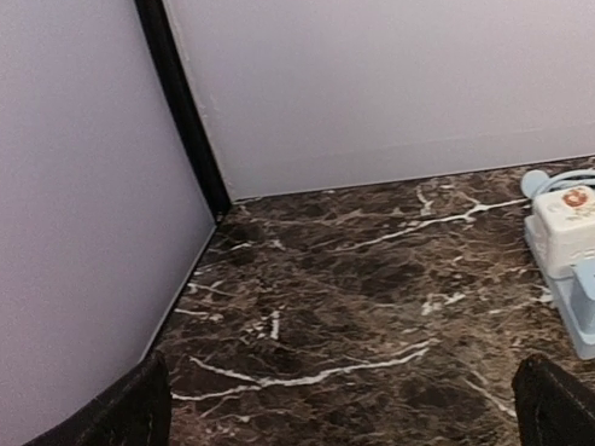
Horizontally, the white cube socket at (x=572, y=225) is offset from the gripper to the right.
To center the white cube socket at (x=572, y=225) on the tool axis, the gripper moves 183 millimetres right and 75 millimetres down.
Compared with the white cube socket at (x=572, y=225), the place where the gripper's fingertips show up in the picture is lower.
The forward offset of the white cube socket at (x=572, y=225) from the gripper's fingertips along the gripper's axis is 188 millimetres.
